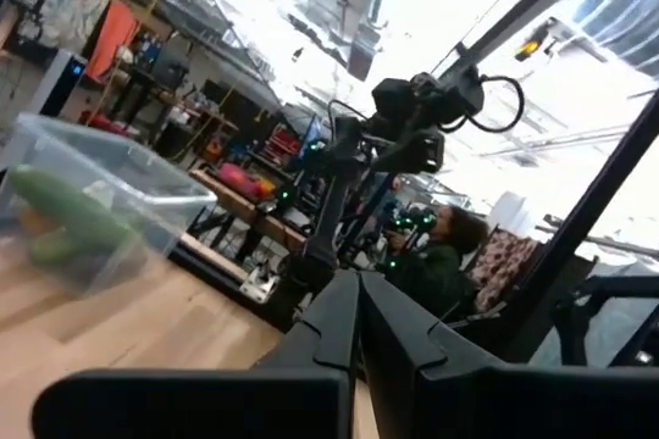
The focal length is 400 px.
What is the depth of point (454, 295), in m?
2.136
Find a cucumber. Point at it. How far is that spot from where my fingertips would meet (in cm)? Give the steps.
Where the fingertips would meet: pixel (361, 291), depth ≈ 11.0 cm
Cucumber: pixel (98, 231), depth ≈ 44.9 cm
Forward = object depth - fingertip depth = 44.9 - 11.0 = 33.9 cm
Right of the fingertips ≈ -26.9 cm
Down from the fingertips ≈ -1.0 cm
Distance = sqrt(forward^2 + right^2 + down^2) = sqrt(33.9^2 + (-26.9)^2 + (-1.0)^2) = 43.3 cm
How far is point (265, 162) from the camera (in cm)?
316.1
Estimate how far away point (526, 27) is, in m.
2.207
